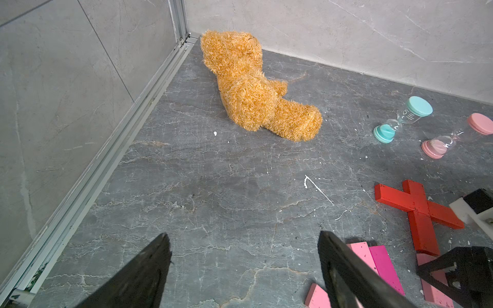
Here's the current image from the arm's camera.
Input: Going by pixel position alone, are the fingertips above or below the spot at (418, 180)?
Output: Below.
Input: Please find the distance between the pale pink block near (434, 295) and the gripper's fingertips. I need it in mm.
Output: 345 millimeters.
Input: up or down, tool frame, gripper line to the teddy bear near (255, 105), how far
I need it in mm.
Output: Up: 35 millimeters.
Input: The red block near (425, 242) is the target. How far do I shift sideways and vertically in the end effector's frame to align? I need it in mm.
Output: Right: 295 millimeters and down: 169 millimeters.
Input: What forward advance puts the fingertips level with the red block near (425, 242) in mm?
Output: 123 millimeters.
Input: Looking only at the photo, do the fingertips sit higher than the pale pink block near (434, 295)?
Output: Yes.
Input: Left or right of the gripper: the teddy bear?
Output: Right.
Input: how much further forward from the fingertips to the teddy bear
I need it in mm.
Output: 156 millimeters.
